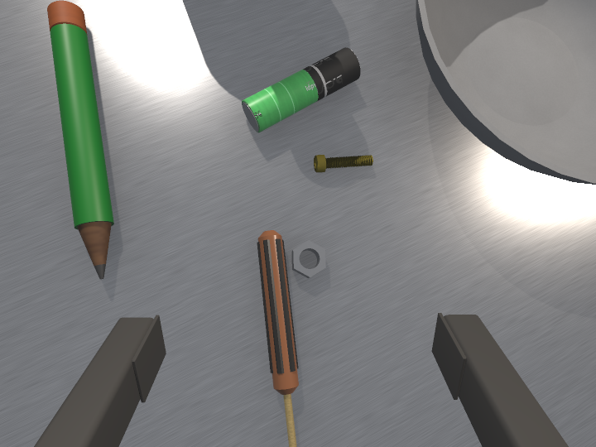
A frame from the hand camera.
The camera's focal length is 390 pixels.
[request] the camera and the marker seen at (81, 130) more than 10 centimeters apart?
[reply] yes
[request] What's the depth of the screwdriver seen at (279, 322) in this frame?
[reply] around 18.1 centimeters
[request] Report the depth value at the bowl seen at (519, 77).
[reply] around 23.3 centimeters
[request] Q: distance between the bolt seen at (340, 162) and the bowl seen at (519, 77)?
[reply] around 12.6 centimeters
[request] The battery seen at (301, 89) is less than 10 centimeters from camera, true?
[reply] no
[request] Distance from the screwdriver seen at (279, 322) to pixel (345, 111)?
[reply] around 12.2 centimeters
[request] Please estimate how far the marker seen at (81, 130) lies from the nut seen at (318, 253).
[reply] around 12.8 centimeters
